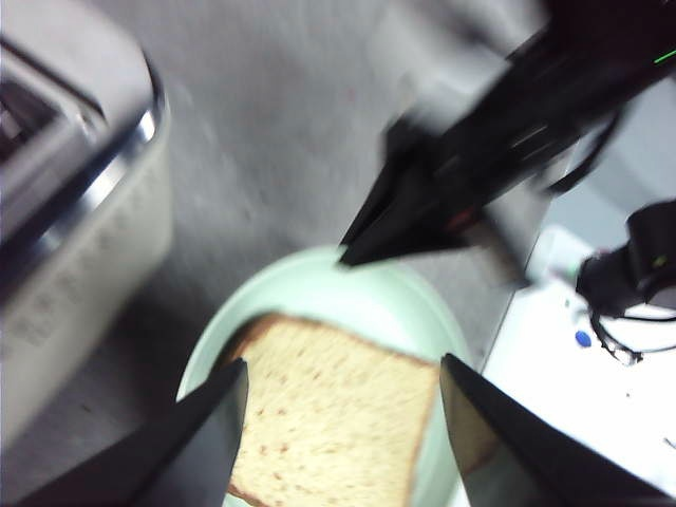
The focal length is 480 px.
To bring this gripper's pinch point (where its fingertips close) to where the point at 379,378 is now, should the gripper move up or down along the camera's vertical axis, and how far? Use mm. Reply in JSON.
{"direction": "down", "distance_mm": 46}

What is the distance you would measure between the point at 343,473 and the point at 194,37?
42.8cm

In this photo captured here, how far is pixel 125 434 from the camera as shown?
13.45 inches

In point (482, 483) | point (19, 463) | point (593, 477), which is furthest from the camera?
point (19, 463)

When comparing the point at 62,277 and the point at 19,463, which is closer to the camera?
the point at 62,277

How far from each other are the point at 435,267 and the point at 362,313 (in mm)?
187

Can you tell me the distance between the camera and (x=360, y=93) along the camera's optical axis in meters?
0.526

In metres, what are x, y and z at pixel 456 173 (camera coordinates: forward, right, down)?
(0.222, 0.051, -0.037)

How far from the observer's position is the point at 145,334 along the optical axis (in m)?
0.368

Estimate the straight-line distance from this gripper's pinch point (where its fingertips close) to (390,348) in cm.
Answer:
17.9

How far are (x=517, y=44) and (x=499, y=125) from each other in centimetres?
3.6

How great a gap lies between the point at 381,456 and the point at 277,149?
30.2cm

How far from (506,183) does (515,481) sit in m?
0.173

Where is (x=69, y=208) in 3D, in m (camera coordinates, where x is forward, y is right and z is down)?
(0.207, -0.119, -0.019)

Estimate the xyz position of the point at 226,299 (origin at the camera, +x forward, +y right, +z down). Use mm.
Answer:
(397, -99, 38)

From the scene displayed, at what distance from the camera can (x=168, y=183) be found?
0.986 ft

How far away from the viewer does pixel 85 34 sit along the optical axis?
233 millimetres

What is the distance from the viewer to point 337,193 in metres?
0.470

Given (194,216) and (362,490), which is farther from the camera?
(194,216)

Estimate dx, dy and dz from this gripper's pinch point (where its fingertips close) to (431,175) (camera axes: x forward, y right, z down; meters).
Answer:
(0.105, 0.040, -0.067)

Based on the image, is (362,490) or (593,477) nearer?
(593,477)

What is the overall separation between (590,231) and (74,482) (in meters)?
0.592

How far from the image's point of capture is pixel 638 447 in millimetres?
466

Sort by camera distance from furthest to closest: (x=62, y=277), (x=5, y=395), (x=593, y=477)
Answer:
1. (x=5, y=395)
2. (x=62, y=277)
3. (x=593, y=477)

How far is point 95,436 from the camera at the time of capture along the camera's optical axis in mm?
336

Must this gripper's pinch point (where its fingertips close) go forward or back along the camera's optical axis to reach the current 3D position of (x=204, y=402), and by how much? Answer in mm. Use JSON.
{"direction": "back", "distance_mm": 27}

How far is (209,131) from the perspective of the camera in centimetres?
45.0
